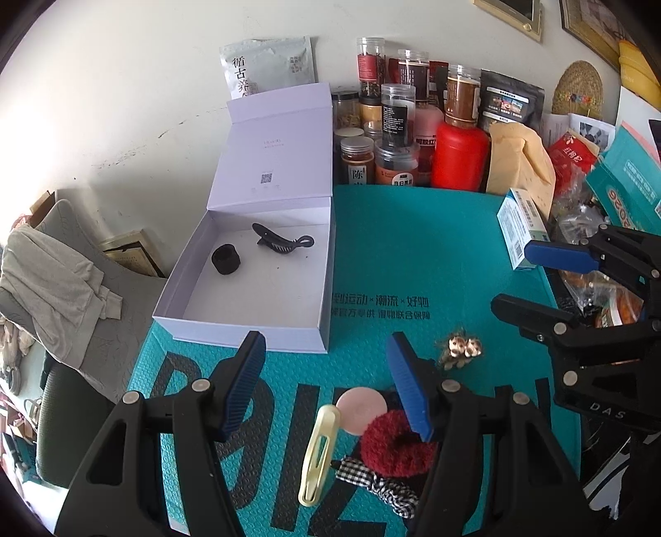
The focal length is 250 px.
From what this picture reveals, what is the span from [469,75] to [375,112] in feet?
0.753

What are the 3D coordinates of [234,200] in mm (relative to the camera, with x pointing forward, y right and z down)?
(422, -161, -117)

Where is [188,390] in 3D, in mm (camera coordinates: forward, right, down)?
(70, -46, 42)

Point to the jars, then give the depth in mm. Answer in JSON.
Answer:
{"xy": [397, 136], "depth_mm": 400}

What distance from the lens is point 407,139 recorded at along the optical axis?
1.329ft

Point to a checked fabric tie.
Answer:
(384, 483)

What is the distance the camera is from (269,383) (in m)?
0.273

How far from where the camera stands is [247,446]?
0.222 m

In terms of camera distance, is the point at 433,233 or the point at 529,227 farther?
the point at 433,233

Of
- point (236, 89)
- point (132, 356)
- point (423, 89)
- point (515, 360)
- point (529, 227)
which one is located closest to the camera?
point (515, 360)

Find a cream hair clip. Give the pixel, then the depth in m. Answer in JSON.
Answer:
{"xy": [318, 455], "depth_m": 0.189}

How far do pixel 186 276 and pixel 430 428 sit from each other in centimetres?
39.7

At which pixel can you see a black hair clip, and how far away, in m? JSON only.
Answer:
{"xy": [283, 242], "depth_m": 0.393}

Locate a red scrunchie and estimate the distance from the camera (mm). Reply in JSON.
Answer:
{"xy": [397, 448], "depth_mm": 174}

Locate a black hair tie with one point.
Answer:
(226, 259)

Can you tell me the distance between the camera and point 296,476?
0.646 feet

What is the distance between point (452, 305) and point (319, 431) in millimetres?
230

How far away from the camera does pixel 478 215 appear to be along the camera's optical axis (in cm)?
40.5

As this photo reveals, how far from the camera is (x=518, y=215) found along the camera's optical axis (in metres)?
0.316

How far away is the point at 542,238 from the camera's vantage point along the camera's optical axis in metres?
0.277

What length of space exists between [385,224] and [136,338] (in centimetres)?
80.7

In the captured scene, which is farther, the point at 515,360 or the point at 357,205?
the point at 357,205

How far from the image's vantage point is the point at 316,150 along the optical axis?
0.426 metres
